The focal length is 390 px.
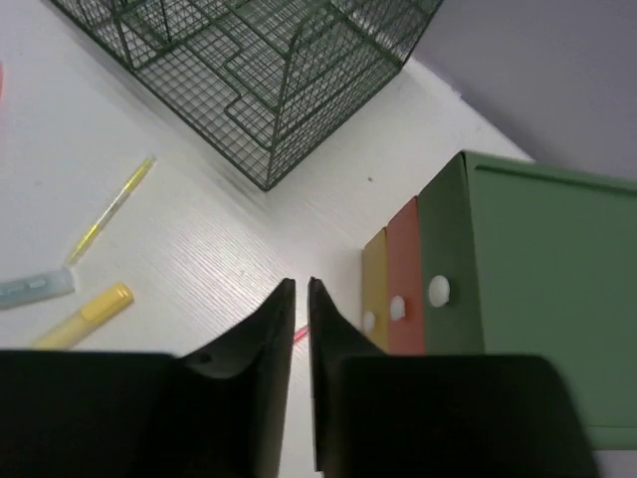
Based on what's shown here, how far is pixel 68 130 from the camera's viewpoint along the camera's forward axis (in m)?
0.435

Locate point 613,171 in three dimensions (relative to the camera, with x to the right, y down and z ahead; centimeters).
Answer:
(41.2, -10.2, 53.8)

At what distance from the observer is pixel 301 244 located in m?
0.453

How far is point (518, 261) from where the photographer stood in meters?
0.247

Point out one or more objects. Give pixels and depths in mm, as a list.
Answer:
- rack [249,80]: 511 mm
- drawer box [498,269]: 241 mm

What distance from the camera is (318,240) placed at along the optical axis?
459 millimetres

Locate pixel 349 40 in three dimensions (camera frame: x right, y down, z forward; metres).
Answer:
(0.045, -0.299, 0.566)

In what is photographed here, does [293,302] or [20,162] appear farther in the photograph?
[20,162]

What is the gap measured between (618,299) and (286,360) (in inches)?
10.00

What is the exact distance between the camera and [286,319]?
10.8 cm

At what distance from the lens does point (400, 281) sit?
1.125ft

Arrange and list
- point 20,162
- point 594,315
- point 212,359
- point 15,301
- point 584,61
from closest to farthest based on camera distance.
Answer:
1. point 212,359
2. point 594,315
3. point 15,301
4. point 20,162
5. point 584,61

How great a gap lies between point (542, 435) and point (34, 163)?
20.19 inches

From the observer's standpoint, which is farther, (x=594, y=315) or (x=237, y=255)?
(x=237, y=255)

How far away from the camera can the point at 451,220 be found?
0.892 feet

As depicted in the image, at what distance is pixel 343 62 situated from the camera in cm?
54.9

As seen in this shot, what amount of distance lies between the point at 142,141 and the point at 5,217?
15.8cm

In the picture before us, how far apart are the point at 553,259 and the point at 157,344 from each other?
0.352 meters
